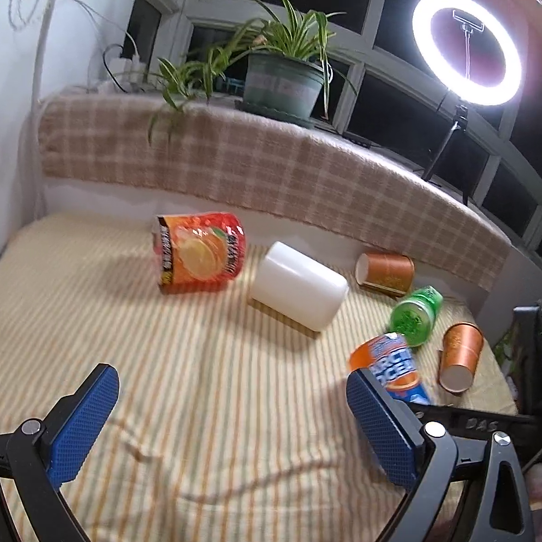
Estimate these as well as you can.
Report the point-to-point distance between the orange snack can at pixel [202, 248] and the orange paper cup at pixel [463, 338]. Measure in cm. Digits only.
Answer: 37.3
What does the white cup at pixel [296, 286] measure across (cm)? Digits only.
Answer: 6.9
Could you estimate how far the orange snack can at pixel [202, 248] is from the camera (cm)? Digits only.
Answer: 29.5
